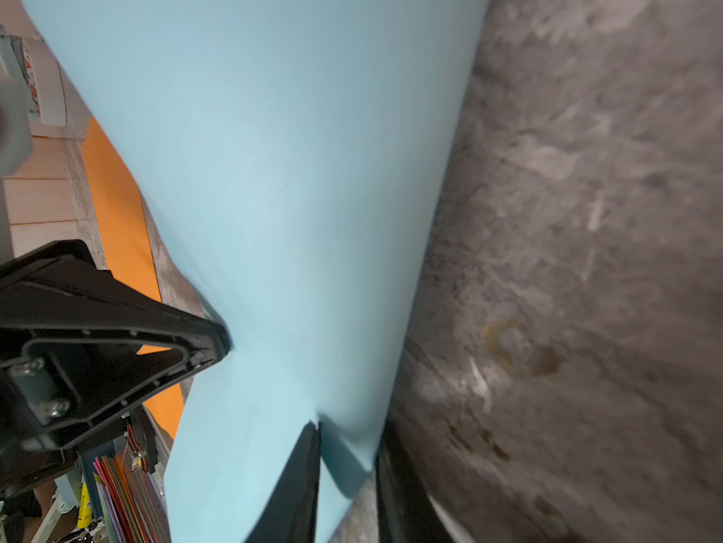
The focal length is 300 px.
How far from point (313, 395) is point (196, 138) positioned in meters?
0.075

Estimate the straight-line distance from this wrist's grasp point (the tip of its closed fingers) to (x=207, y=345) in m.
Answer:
0.070

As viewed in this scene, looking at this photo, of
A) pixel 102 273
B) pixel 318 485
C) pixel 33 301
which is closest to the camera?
pixel 318 485

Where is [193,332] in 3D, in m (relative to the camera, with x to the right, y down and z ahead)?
(-0.067, 0.023, 0.118)

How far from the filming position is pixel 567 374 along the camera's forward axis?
62mm

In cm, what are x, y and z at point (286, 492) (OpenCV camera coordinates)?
(-1.7, 4.6, 6.8)

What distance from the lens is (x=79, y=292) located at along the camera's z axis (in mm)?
115

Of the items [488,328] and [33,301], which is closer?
[488,328]

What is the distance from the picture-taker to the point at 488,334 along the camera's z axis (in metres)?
0.070

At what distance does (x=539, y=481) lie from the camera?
0.227 ft

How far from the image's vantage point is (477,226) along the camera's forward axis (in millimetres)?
67

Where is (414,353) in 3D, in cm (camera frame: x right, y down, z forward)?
(1.4, 2.1, 8.5)

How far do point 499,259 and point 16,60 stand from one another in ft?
2.064

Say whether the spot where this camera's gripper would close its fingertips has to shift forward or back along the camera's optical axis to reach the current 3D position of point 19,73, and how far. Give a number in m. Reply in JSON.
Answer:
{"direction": "forward", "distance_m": 0.287}

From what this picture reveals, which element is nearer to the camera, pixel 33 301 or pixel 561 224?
pixel 561 224

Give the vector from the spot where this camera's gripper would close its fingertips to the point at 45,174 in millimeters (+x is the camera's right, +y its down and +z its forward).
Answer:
(-539, -204, 400)

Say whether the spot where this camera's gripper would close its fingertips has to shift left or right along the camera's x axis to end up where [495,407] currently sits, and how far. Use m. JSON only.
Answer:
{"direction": "right", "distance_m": 0.034}

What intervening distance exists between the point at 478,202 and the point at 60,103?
1.782ft

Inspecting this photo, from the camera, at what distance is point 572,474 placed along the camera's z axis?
0.065 metres

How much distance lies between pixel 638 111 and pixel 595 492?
6.6 centimetres

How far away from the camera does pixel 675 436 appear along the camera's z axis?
5.3cm

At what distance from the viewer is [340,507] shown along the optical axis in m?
0.105

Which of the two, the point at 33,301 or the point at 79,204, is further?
the point at 79,204

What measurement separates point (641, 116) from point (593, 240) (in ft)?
0.061

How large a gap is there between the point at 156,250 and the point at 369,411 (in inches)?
7.93

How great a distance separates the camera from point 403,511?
0.064 m

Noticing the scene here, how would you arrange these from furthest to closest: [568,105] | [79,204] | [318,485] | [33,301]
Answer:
[79,204] > [33,301] > [318,485] > [568,105]
